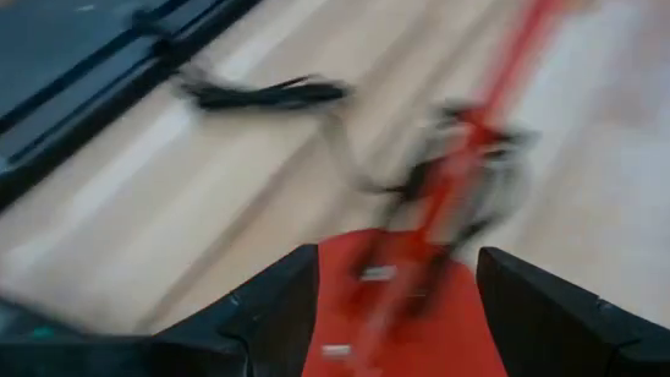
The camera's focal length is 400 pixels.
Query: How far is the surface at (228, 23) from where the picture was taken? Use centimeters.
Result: Roughly 38.4 centimeters
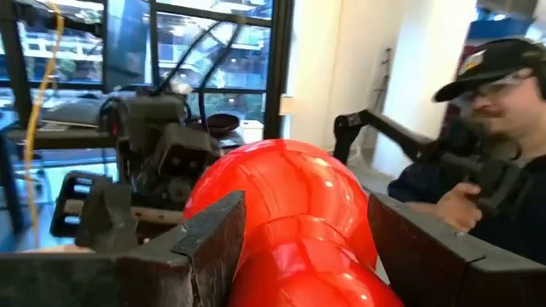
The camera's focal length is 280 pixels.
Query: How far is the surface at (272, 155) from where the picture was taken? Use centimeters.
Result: Roughly 12.6 centimeters
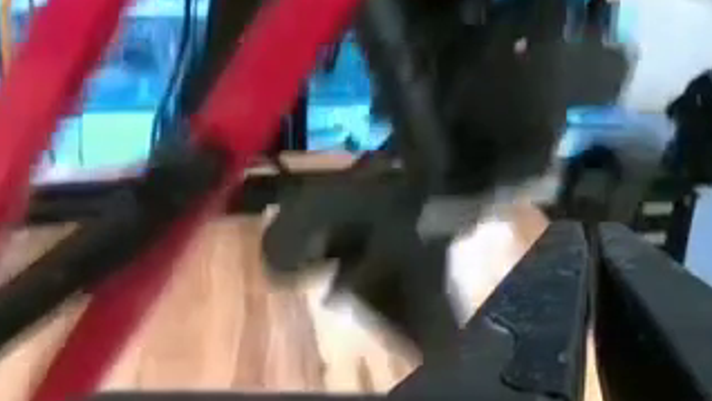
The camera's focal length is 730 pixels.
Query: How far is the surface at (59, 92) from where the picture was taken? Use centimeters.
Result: Roughly 13.8 centimeters
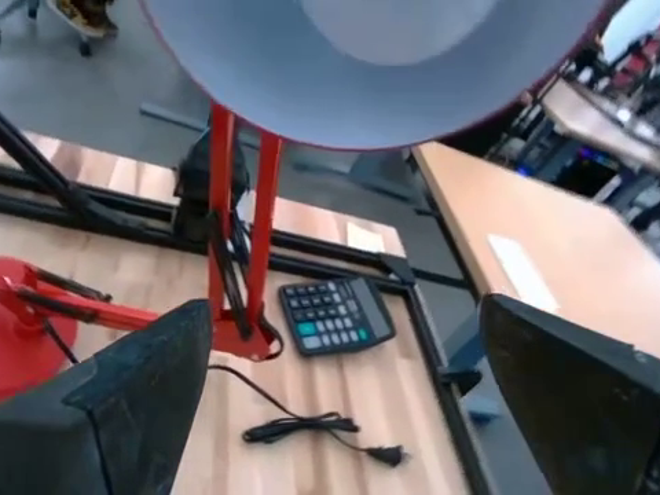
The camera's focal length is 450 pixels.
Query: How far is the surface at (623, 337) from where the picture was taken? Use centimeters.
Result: Roughly 85.7 centimeters
